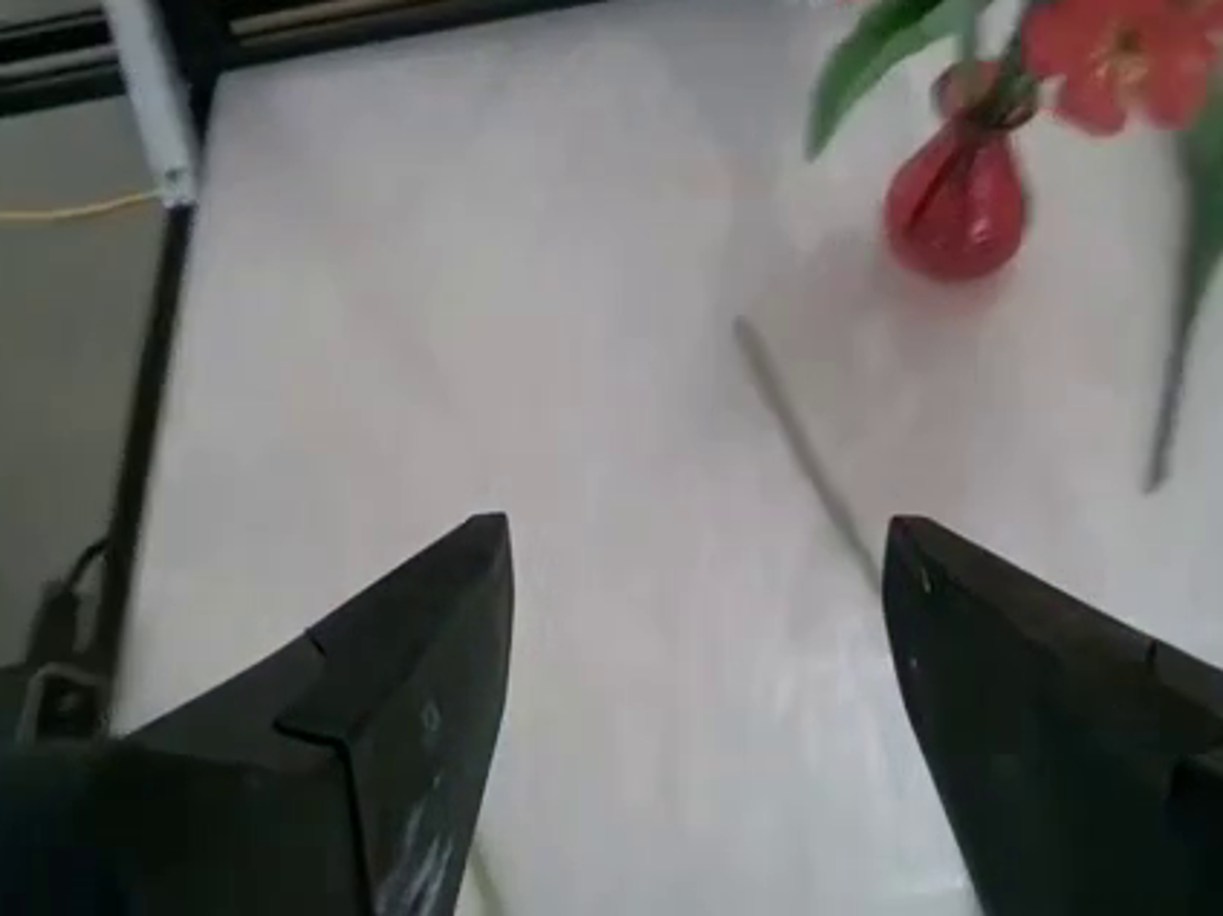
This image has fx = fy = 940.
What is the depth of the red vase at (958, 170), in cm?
42.5
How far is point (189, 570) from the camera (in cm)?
45.6
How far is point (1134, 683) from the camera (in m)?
0.07
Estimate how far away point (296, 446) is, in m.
0.48
